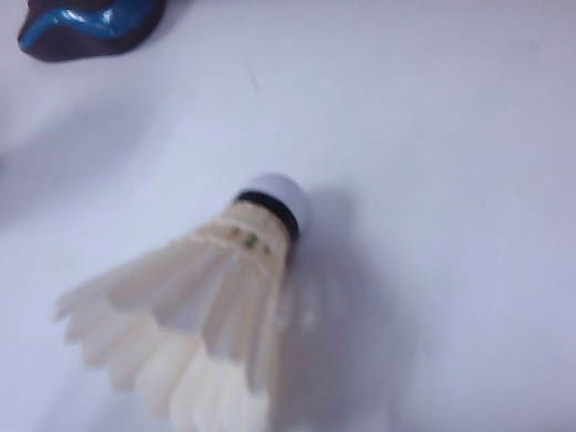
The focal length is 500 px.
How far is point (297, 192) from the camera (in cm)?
18.0
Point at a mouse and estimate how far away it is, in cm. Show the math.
Position in the image: (89, 25)
Endpoints: (19, 31), (153, 31)
Span in the image = 153 − 19 = 134 px
Physical span ≈ 8.2 cm
Distance from the camera = focal length × physical span / span in the image = 500 × 8.2 / 134 = 30.6 cm
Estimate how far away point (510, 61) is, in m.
0.20
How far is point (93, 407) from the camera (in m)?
0.17
